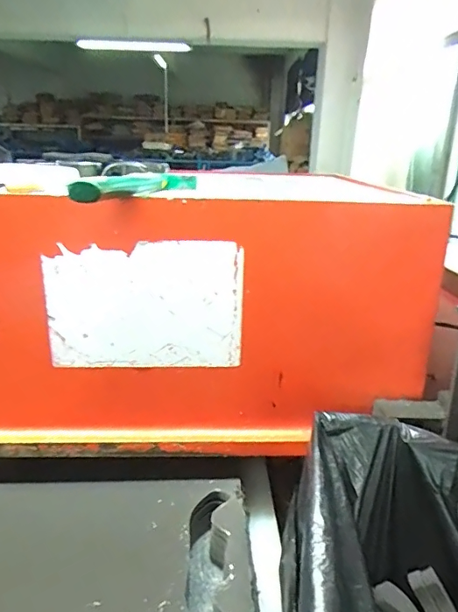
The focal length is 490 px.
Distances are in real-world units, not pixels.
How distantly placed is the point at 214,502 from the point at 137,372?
21.1 cm

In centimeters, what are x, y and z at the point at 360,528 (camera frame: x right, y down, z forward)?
(16.2, 27.4, 59.8)

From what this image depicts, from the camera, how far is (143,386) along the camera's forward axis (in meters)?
0.659

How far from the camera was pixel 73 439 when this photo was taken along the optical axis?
65.7 centimetres

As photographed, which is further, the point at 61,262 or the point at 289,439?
the point at 289,439

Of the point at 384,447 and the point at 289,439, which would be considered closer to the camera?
the point at 384,447

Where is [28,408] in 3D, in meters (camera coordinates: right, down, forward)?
(-0.269, 0.138, 0.653)

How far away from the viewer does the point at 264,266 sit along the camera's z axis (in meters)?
0.635

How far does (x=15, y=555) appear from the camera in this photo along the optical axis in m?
0.563

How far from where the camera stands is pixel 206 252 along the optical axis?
0.603 m

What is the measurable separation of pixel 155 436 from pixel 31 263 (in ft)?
0.917

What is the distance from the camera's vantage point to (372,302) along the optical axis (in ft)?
2.155

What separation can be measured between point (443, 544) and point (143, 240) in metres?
0.522

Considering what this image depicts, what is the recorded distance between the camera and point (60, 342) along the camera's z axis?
0.628m

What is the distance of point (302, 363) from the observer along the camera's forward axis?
0.678m

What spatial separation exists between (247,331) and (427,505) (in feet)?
1.008

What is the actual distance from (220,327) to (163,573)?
0.971ft

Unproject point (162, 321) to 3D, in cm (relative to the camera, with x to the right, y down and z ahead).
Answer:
(-8.6, 2.0, 63.0)

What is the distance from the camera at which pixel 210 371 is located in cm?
66.4

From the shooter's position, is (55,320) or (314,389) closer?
(55,320)

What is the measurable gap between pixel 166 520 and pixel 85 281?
1.054 ft
